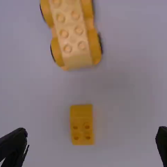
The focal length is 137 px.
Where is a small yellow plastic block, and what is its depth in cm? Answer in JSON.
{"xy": [81, 120], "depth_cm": 16.9}
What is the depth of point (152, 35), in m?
0.166
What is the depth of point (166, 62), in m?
0.174
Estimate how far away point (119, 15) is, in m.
0.162
